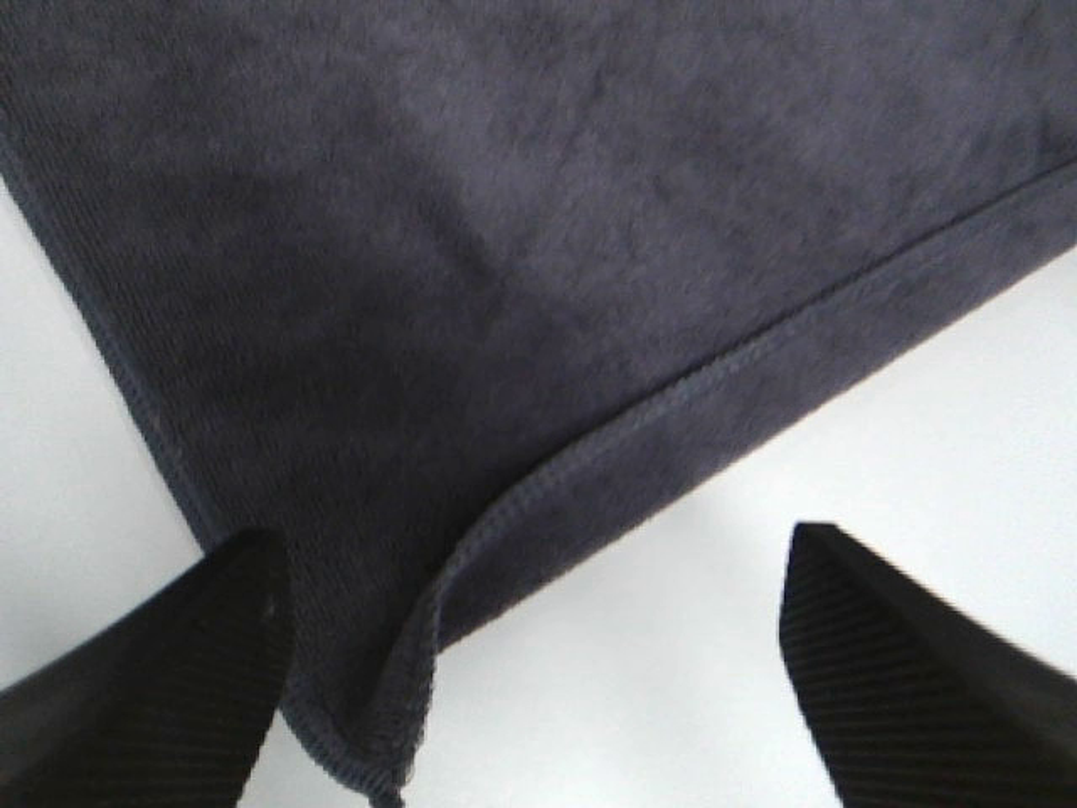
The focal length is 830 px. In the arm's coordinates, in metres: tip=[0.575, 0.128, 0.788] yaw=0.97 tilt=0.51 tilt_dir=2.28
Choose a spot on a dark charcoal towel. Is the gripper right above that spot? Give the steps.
Dark charcoal towel: at (443, 281)
Spot straight below the gripper: (490, 548)
Offset right in the image ≈ -0.011 m
Offset up in the image ≈ 0.059 m
Image right, in the arm's axes = (cos(yaw), sin(yaw)) = (cos(0.97), sin(0.97)) = (0.565, 0.825)
Image up, in the arm's axes = (-sin(yaw), cos(yaw)) = (-0.825, 0.565)
Move = offset right × image right + offset up × image up = -0.011 × (0.565, 0.825) + 0.059 × (-0.825, 0.565) = (-0.055, 0.024) m
New position = tip + move = (0.575, 0.128) + (-0.055, 0.024) = (0.520, 0.152) m
Distance to move = √((-0.055)² + 0.024²) = 0.060 m
Lined up (within 0.02 m)? 0.060 ≥ 0.02, so no
